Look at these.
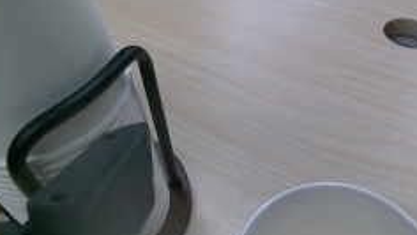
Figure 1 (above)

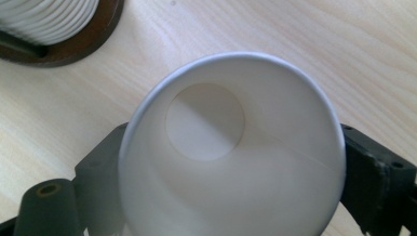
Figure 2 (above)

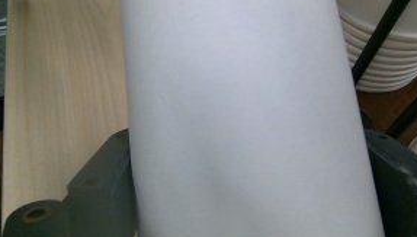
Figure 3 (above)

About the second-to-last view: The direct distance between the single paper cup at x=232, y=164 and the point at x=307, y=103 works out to two inches.
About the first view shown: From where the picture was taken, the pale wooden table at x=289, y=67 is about thirteen inches away.
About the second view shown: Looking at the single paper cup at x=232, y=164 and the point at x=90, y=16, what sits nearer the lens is the single paper cup at x=232, y=164.
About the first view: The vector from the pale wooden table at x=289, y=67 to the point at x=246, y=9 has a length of four inches.
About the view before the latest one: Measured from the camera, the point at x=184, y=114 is five inches away.
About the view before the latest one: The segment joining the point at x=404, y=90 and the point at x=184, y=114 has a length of seven inches.
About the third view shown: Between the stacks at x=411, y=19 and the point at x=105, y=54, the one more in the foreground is the stacks at x=411, y=19.
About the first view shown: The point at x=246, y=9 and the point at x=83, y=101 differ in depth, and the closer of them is the point at x=83, y=101.
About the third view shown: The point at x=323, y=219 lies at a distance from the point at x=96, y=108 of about seven inches.
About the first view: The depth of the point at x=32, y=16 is five inches.
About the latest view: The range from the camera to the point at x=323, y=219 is two inches.
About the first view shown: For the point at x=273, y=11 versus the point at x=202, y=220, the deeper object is the point at x=273, y=11.
